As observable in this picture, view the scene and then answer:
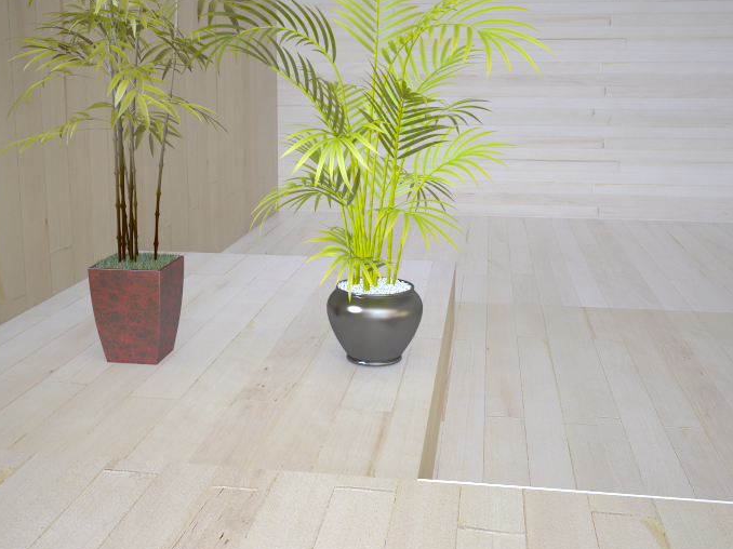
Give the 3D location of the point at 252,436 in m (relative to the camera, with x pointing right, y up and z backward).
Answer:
(-0.25, -0.35, -2.08)

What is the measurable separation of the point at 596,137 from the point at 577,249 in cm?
124

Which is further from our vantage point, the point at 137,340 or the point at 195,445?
the point at 137,340

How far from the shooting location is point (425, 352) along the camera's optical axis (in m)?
2.69

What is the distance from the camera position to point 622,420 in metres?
2.93

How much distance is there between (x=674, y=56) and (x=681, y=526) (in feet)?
16.8

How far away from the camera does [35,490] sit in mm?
1806

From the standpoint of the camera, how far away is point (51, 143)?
126 inches

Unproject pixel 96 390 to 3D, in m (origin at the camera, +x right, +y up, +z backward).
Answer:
(-0.67, -0.29, -2.35)

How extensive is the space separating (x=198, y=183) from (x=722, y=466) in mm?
3071

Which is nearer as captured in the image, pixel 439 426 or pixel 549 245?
pixel 439 426

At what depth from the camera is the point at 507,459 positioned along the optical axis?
8.65ft

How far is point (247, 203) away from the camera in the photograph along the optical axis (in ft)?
19.4

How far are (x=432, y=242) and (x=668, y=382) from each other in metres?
2.54

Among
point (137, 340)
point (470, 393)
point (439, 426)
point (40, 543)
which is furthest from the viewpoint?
point (470, 393)

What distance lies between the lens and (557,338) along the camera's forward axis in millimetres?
3766

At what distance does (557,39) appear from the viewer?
6.33 metres

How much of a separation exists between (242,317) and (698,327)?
6.43ft

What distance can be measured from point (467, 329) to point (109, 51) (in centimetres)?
199

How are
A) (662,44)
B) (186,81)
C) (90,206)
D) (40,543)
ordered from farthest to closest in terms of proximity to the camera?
(662,44) → (186,81) → (90,206) → (40,543)

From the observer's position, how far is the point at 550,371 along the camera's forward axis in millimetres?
3379

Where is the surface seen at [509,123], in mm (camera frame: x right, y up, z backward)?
(964, 1019, -6487)

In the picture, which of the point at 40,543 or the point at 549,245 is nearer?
the point at 40,543
